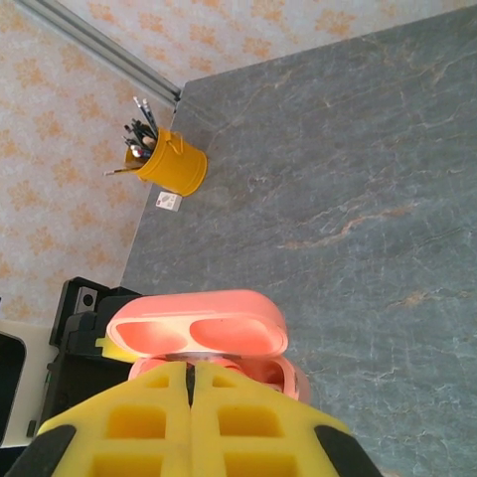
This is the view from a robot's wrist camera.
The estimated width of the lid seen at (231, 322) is 1.9 cm.
